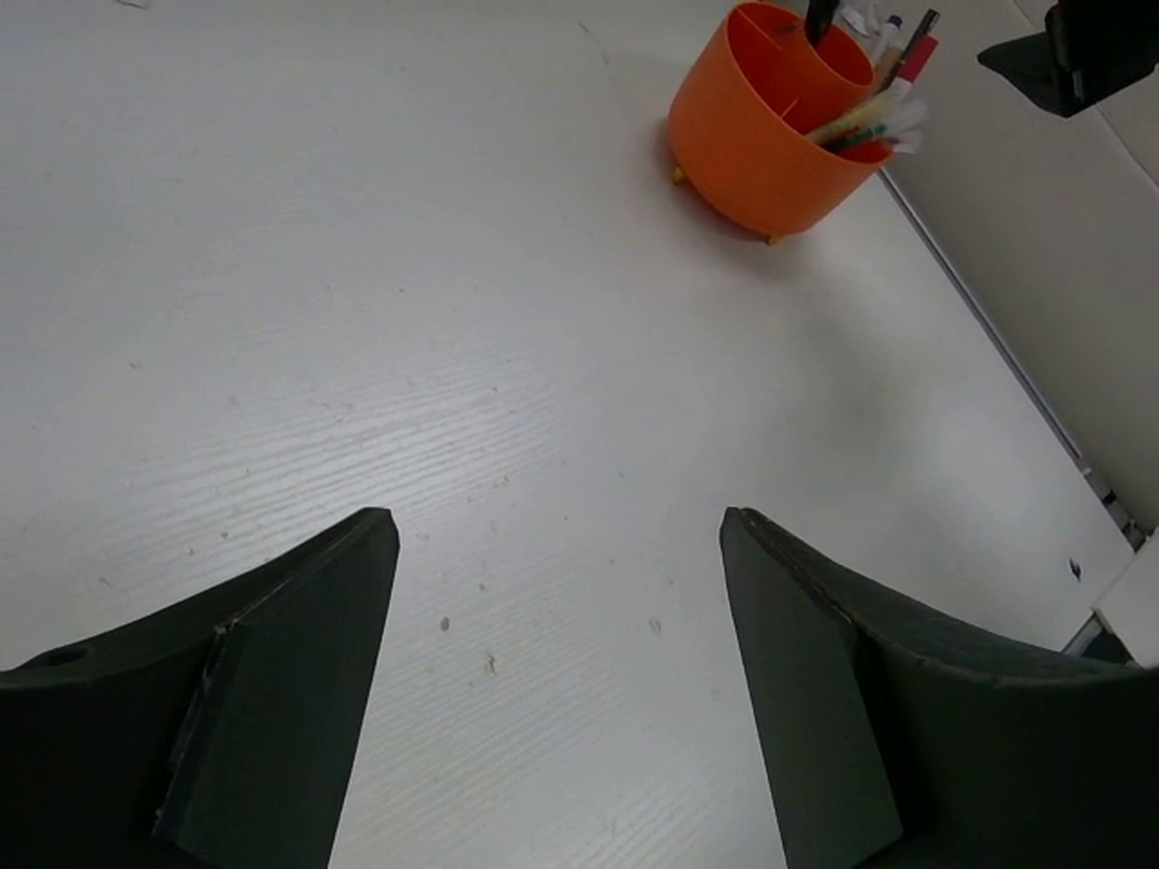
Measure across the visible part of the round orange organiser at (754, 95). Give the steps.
Actual span: about 14.5 cm
Edge pixels: (724, 212), (843, 32)
Span in pixels = sqrt((843 - 724)^2 + (212 - 32)^2) = 216 px
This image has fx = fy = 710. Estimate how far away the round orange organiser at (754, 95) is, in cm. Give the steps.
Distance = focal length * actual span / span in pixels = 710 * 14.5 / 216 = 47.7 cm
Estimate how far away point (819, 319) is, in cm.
53.4
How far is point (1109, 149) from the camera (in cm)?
58.8
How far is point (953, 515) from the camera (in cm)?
50.6
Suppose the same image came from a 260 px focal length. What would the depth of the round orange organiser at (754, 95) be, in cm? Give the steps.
Distance = focal length * actual span / span in pixels = 260 * 14.5 / 216 = 17.5 cm
